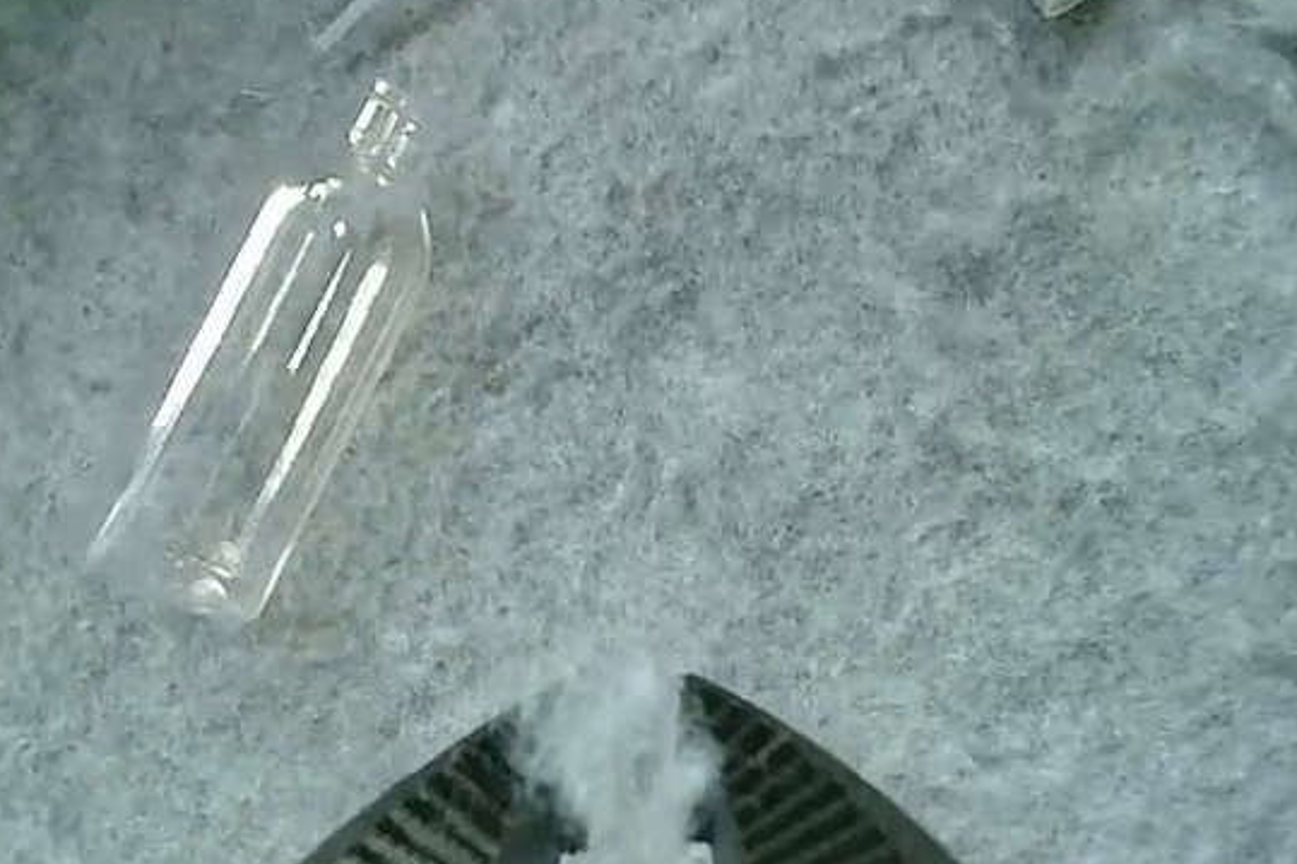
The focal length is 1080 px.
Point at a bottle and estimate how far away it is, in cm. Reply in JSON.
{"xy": [285, 359], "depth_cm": 24.8}
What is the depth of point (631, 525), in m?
0.227
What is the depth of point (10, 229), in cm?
26.9
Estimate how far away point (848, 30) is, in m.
0.225
